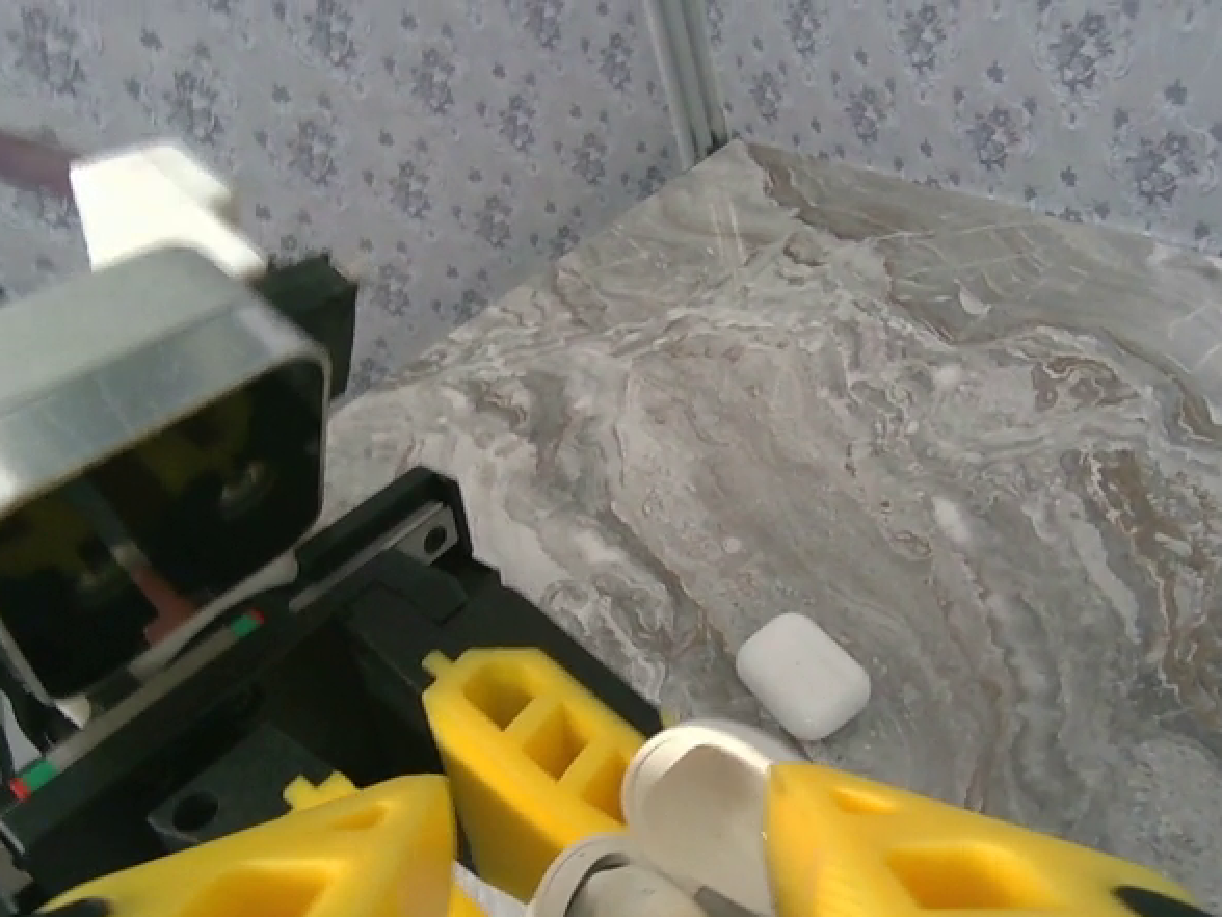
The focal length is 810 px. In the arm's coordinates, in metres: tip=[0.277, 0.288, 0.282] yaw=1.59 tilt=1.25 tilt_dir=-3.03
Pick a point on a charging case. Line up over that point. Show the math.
Charging case: pixel (695, 784)
Going straight down, the gripper lands at: (639, 854)
Gap right in the image ~ 0.009 m
Gap up in the image ~ 0.007 m
Image right, in the arm's axes = (cos(yaw), sin(yaw)) = (cos(1.59), sin(1.59)) = (-0.019, 1.000)
Image up, in the arm's axes = (-sin(yaw), cos(yaw)) = (-1.000, -0.019)
Move = gap right * image right + gap up * image up = 0.009 * (-0.019, 1.000) + 0.007 * (-1.000, -0.019) = (-0.007, 0.009) m
Target = tip + move = (0.277, 0.288) + (-0.007, 0.009) = (0.270, 0.297) m
Length of the move = sqrt((-0.007)**2 + 0.009**2) = 0.011 m
Lined up before moving (within 0.02 m)? 0.011 < 0.02, so yes
